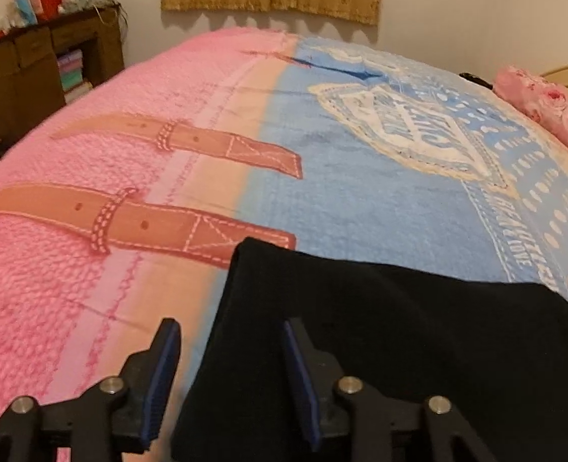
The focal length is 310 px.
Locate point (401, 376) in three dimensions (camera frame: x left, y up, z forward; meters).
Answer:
(-0.060, -0.069, 0.132)

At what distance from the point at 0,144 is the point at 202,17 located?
62.36 inches

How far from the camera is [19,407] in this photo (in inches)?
1.87

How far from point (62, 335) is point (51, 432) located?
0.10 meters

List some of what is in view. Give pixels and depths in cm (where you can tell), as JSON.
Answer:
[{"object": "brown wooden cabinet", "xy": [38, 75], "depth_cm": 103.8}, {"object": "pink flowered pillow", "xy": [546, 106]}]

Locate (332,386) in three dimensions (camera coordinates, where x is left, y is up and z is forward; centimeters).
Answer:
(-1.5, -4.3, 7.8)

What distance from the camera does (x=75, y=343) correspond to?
0.431ft

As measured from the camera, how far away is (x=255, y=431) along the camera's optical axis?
0.10 metres

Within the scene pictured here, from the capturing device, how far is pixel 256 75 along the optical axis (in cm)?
44.5

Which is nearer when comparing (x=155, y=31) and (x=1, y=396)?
(x=1, y=396)

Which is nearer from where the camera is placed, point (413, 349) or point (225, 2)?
point (413, 349)

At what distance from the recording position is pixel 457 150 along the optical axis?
1.352 feet

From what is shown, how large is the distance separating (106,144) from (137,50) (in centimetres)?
230.9

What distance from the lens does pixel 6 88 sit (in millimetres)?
918

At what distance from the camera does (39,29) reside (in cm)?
92.6

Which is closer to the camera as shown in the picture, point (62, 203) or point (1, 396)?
point (1, 396)

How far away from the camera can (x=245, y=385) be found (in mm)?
115

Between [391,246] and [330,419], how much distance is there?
0.610ft
